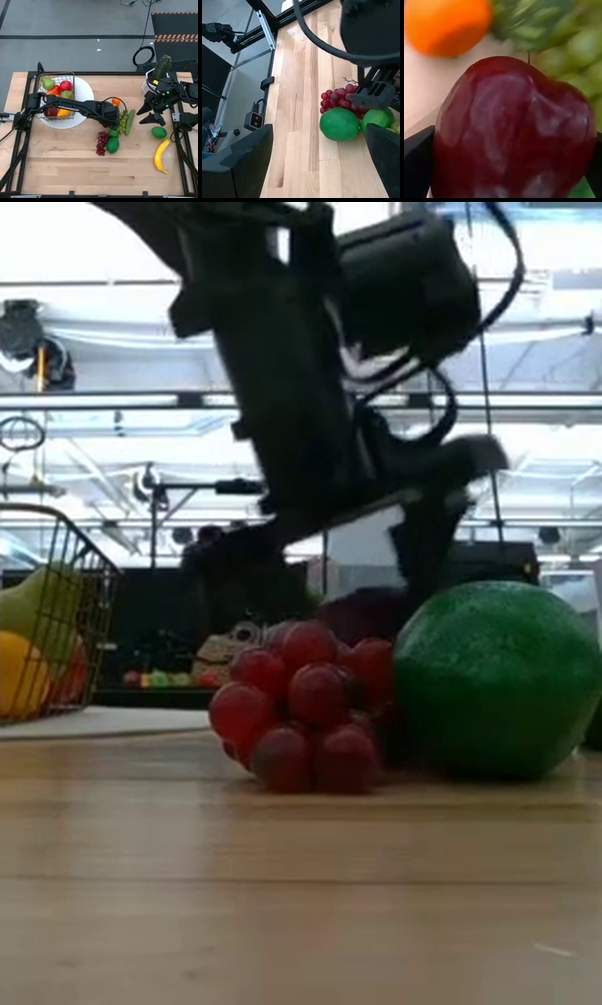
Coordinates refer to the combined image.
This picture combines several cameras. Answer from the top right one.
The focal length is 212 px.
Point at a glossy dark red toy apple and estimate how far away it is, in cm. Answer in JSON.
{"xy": [514, 137], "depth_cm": 7.1}
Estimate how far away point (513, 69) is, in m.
0.076
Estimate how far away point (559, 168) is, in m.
0.075
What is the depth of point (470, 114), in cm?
7.3
